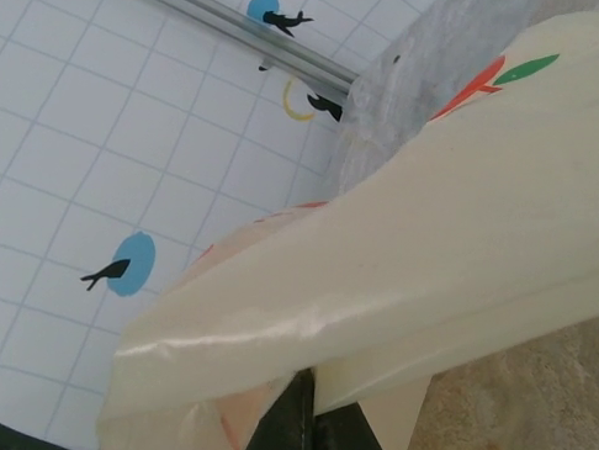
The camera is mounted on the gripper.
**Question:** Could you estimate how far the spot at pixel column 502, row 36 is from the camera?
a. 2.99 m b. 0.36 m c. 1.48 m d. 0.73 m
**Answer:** b. 0.36 m

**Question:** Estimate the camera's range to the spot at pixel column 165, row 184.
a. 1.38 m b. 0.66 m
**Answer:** b. 0.66 m

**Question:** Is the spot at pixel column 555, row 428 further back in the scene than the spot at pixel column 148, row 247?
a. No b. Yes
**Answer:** a. No

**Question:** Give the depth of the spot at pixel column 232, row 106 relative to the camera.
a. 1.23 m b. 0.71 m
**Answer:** b. 0.71 m

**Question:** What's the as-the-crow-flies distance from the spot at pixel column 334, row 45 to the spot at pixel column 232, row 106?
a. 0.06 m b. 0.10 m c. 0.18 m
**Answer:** c. 0.18 m

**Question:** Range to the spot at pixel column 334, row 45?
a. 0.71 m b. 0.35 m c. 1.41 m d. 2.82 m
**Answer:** a. 0.71 m

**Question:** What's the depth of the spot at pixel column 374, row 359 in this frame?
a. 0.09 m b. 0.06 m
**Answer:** a. 0.09 m

